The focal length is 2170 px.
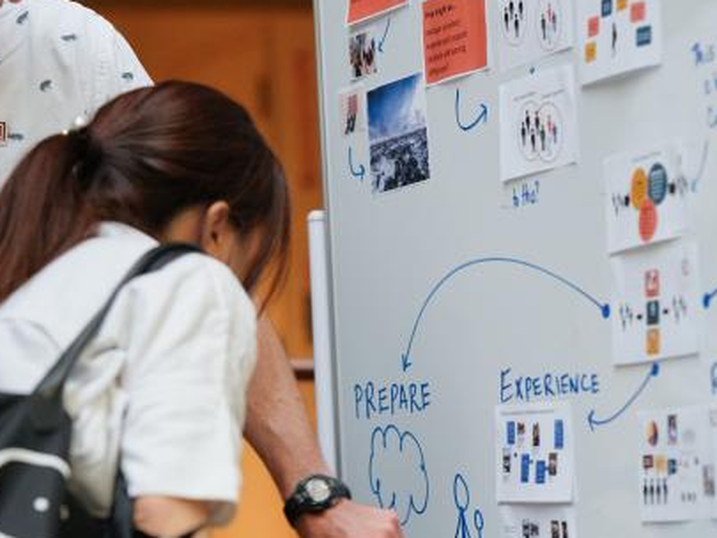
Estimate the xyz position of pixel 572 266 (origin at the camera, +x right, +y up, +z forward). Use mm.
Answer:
(266, 3, 2695)

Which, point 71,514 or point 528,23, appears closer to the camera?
point 71,514

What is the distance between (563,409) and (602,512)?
14 centimetres

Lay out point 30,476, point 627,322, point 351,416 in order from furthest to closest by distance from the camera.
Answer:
point 351,416
point 627,322
point 30,476

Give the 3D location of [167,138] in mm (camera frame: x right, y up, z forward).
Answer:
(-211, 144, 2398)

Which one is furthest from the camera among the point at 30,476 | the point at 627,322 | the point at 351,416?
the point at 351,416

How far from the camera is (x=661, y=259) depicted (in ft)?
8.33

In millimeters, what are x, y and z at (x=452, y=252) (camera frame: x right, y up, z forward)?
(128, 23, 2953)

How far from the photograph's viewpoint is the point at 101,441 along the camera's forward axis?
220 centimetres

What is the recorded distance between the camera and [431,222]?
2995mm

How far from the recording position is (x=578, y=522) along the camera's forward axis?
270 centimetres

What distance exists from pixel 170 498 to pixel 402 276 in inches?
38.6

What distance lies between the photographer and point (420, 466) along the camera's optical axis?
9.97 feet

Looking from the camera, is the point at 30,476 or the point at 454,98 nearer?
the point at 30,476

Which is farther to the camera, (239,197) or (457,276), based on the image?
(457,276)

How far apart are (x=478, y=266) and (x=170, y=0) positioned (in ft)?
10.8

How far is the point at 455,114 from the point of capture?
2937 millimetres

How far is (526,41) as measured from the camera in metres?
2.78

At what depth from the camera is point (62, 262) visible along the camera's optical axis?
232cm

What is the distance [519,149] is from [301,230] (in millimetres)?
3494

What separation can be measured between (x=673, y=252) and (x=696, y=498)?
0.93 ft

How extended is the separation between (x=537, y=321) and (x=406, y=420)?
371mm

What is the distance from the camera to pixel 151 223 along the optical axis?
2421 millimetres
